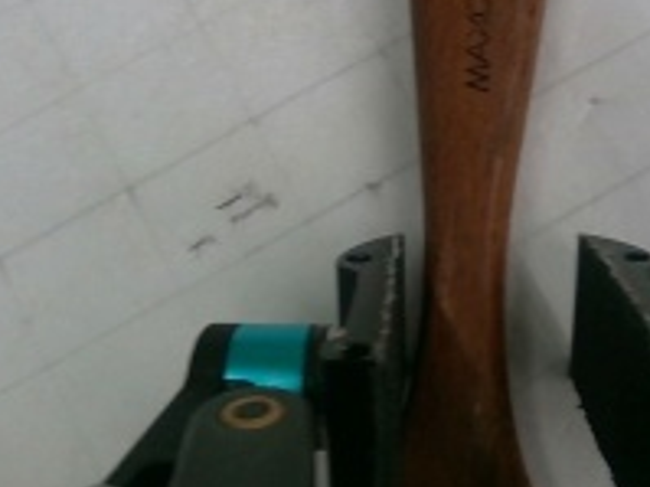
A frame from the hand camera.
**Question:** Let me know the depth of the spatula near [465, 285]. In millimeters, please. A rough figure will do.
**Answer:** Approximately 86 millimeters.

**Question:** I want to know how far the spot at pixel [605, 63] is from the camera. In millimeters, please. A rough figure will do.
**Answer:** Approximately 110 millimeters.

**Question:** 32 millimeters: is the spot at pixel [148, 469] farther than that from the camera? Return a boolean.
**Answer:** True

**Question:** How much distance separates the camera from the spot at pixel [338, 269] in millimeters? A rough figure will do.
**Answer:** Approximately 86 millimeters.

